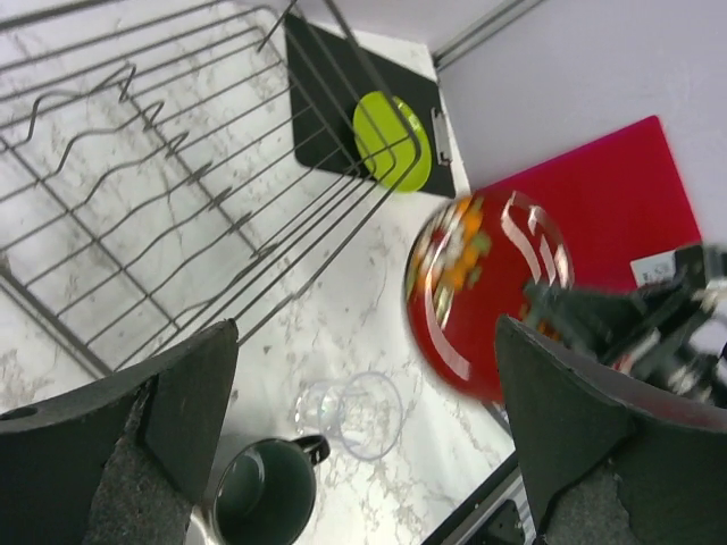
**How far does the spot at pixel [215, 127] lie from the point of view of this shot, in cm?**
47.8cm.

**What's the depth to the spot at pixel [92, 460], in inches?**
2.8in.

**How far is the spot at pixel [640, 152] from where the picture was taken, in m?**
0.633m.

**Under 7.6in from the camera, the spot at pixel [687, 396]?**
No.

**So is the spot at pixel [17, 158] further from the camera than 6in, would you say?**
Yes.

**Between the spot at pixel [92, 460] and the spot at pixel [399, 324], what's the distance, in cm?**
54.0cm.

